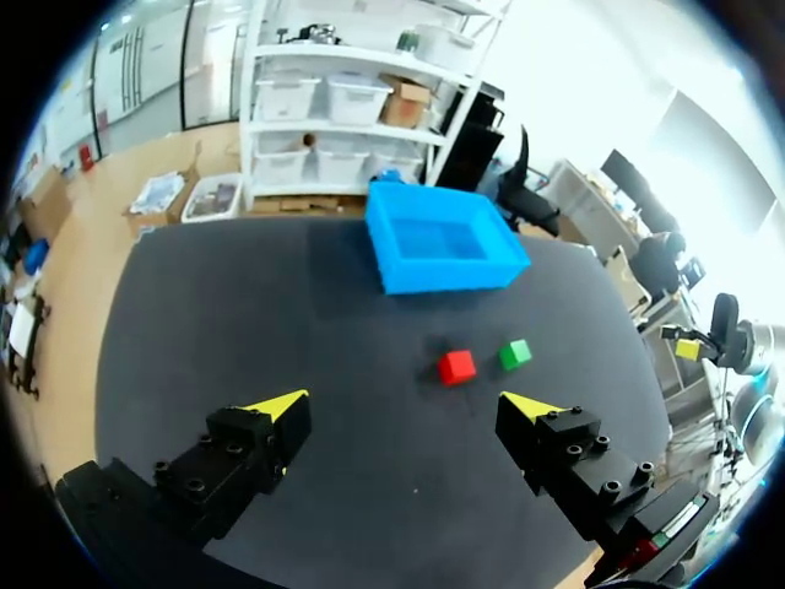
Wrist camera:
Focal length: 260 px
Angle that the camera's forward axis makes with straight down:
38°
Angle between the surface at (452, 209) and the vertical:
4°
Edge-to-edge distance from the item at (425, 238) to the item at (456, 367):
9.6 cm
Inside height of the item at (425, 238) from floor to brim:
6.8 cm
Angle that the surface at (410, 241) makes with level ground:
2°
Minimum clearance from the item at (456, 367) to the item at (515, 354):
6.6 cm
